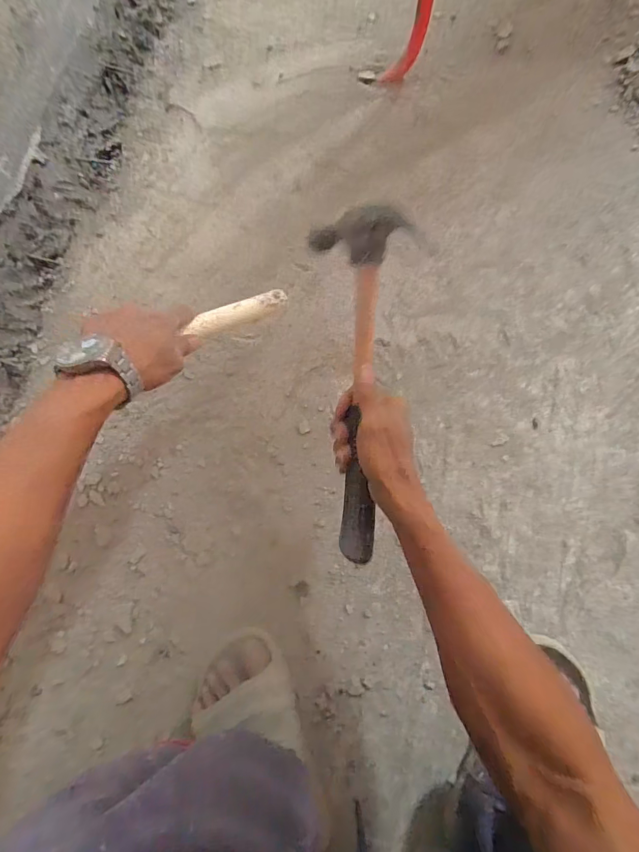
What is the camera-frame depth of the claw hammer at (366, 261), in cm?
36.5
